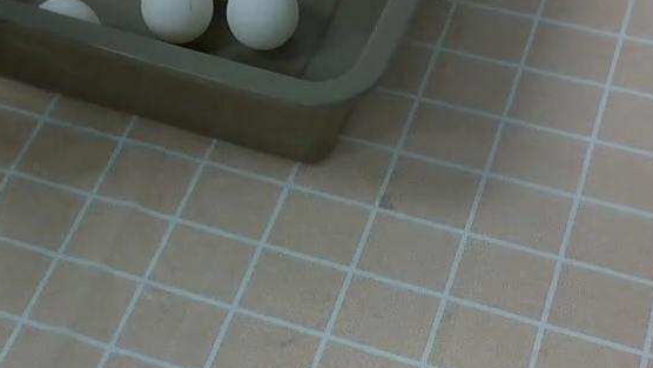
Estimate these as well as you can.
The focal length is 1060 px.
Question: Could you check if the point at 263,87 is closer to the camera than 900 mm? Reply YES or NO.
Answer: YES

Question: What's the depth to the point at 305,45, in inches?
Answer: 24.3 in

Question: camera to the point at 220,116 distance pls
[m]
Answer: 0.541 m

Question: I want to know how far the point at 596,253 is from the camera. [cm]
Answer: 53.1 cm

